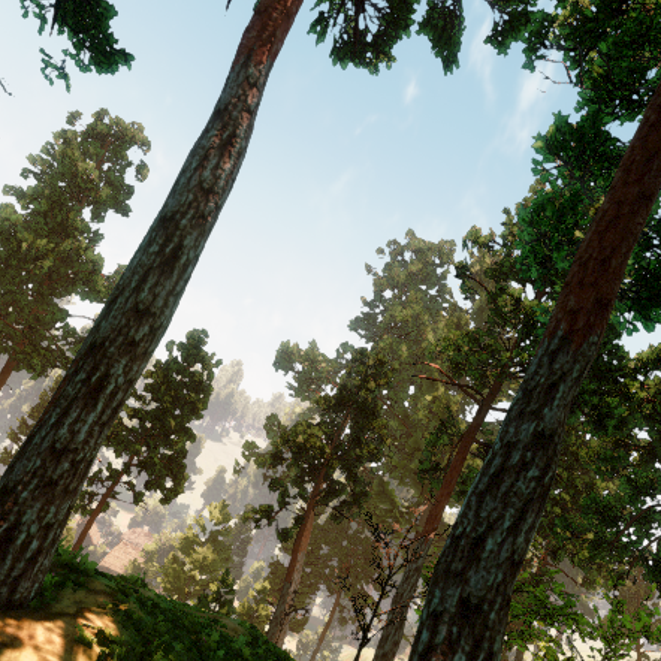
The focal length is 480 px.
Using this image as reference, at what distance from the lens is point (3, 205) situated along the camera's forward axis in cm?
4355

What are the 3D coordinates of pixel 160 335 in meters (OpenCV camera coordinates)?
(-2.96, 0.15, 8.37)

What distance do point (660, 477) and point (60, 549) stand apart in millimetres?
25081

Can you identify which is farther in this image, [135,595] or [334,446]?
[334,446]

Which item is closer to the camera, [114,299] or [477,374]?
[114,299]

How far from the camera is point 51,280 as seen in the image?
44.6 meters

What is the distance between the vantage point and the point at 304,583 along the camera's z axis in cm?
5753

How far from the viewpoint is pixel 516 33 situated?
58.1ft

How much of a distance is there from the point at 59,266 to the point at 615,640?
49893mm

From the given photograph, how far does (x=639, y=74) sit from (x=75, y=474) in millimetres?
11041

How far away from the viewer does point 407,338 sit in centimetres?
6560

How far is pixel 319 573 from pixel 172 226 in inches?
2295

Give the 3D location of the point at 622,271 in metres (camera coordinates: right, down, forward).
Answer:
(2.73, -0.52, 4.59)

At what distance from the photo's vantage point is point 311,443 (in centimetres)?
3044

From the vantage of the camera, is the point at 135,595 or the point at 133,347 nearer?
the point at 133,347

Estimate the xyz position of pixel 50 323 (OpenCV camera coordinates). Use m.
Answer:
(-26.12, -0.32, 44.76)

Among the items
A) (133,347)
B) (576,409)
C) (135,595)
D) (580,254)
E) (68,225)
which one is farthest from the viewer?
(68,225)

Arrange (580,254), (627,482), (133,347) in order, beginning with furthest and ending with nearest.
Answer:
(627,482) → (133,347) → (580,254)

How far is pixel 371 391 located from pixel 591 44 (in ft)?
94.3

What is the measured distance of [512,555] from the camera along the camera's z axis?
11.0 feet

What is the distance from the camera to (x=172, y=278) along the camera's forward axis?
27.4ft

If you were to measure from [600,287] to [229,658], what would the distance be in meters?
10.1

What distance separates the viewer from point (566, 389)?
4.00 metres
